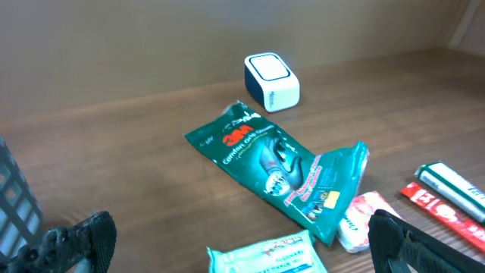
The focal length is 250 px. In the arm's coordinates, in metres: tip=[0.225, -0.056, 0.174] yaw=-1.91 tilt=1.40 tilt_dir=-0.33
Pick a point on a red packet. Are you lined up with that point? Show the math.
Red packet: pixel (462, 224)
Going straight down, the gripper lands: below the image
Gap right in the image: about 0.259 m
Gap up in the image: about 0.118 m
Image right, in the arm's axes = (cos(yaw), sin(yaw)) = (cos(-1.91), sin(-1.91)) = (-0.333, -0.943)
Image up, in the arm's axes = (-sin(yaw), cos(yaw)) = (0.943, -0.333)
Move = gap right * image right + gap up * image up = 0.259 * (-0.333, -0.943) + 0.118 * (0.943, -0.333) = (0.025, -0.284) m
Target = tip + move = (0.225, -0.056) + (0.025, -0.284) = (0.250, -0.340) m
Length of the move = sqrt(0.025^2 + (-0.284)^2) = 0.285 m
Lined up (within 0.02 m)? 0.285 >= 0.02, so no
